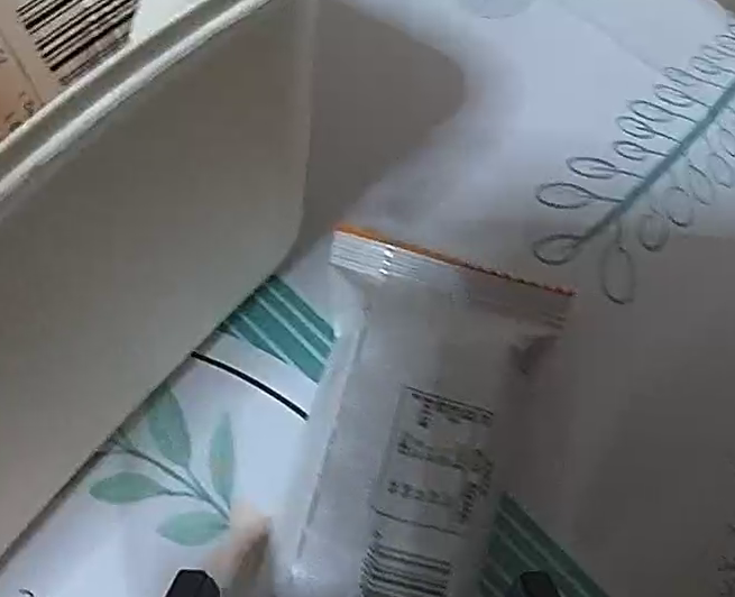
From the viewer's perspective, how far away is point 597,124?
0.625 feet

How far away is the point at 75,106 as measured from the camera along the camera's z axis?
7.4 centimetres

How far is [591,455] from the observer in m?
0.144

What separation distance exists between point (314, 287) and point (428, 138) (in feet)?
0.181

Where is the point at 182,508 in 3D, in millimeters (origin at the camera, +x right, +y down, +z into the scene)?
(-39, 43, 136)

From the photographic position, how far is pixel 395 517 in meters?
0.116

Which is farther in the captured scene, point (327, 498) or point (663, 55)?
point (663, 55)

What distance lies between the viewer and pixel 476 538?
0.118m

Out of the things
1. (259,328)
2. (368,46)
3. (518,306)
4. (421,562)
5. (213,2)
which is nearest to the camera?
(213,2)

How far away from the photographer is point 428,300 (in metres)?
0.135

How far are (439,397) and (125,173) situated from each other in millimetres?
69

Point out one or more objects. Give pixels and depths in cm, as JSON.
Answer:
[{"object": "white bin", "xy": [0, 374], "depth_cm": 9.1}]

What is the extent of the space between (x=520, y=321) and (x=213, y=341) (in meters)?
0.068

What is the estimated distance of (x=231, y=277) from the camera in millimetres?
140

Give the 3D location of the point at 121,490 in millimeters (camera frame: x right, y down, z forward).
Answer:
(-53, 40, 138)

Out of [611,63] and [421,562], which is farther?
[611,63]

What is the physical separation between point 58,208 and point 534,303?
0.092m

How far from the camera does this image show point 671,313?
0.162 m
